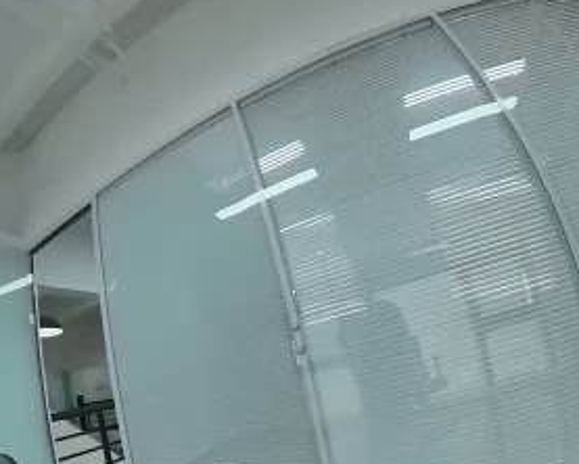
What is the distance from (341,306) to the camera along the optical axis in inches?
49.25

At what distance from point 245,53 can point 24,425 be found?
113.15 inches

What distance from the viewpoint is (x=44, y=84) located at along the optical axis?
6.911 feet

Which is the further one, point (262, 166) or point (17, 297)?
point (17, 297)

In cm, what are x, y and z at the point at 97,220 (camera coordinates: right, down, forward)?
(-124.4, -12.9, 186.9)

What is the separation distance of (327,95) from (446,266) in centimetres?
96.6

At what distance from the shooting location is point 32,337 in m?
1.84

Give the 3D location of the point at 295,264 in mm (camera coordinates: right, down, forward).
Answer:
(28, 136, 1365)

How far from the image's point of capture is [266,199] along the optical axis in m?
1.51

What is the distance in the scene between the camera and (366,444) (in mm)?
1040

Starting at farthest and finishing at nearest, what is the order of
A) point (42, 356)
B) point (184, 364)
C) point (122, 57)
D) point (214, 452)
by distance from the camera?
point (122, 57) > point (42, 356) > point (184, 364) > point (214, 452)

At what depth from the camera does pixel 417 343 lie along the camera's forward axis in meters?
1.12

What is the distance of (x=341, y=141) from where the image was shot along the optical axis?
1.48 m

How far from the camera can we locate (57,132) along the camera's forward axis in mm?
2401

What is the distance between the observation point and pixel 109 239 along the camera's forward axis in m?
1.78

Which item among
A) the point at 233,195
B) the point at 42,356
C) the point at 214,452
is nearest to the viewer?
the point at 214,452

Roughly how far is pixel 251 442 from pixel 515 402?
3.498 feet

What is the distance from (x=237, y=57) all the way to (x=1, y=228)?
2314mm

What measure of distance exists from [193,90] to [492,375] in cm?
208.5

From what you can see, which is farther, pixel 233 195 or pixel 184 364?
pixel 233 195

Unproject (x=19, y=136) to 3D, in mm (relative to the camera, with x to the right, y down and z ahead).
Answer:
(-2484, -1085, 2433)

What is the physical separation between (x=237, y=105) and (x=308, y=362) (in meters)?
1.38
